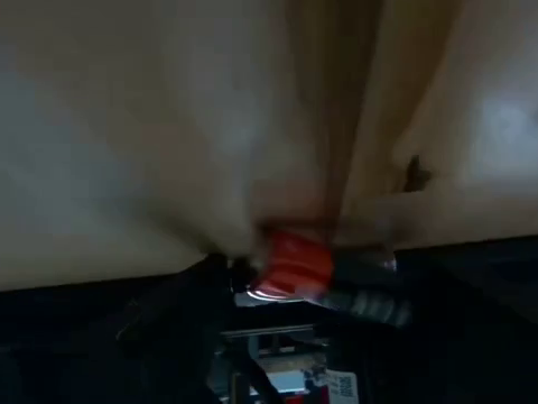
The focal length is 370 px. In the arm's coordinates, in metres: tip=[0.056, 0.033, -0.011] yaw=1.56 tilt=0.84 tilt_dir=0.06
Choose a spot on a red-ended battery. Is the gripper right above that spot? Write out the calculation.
Red-ended battery: pixel (291, 267)
Where the gripper would land: (322, 254)
Gap right in the picture ~ -0.010 m
Gap up in the picture ~ 0.022 m, ignoring height (the point only appears below the landing spot because of the viewpoint)
Picture right, in the arm's axes = (cos(yaw), sin(yaw)) = (cos(1.56), sin(1.56)) = (0.011, 1.000)
Picture up, in the arm's axes = (-sin(yaw), cos(yaw)) = (-1.000, 0.011)
Move = gap right * picture right + gap up * picture up = -0.010 * (0.011, 1.000) + 0.022 * (-1.000, 0.011) = (-0.022, -0.010) m
Goal = tip + move = (0.056, 0.033) + (-0.022, -0.010) = (0.034, 0.023) m
Length of the move = sqrt((-0.022)**2 + (-0.010)**2) = 0.024 m
Lined up (within 0.02 m)? 0.024 >= 0.02, so no
